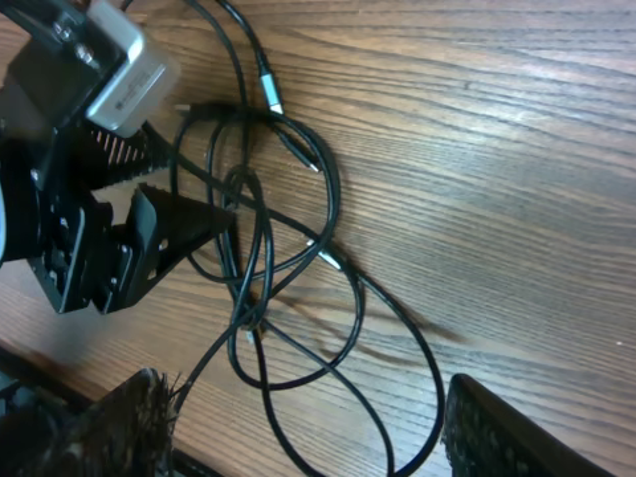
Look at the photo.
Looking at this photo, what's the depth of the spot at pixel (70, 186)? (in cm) about 18.6 cm
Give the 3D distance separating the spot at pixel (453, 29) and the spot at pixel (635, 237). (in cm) about 14.7 cm
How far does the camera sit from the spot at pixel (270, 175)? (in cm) about 30.5 cm
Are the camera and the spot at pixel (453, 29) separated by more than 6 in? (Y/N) Y
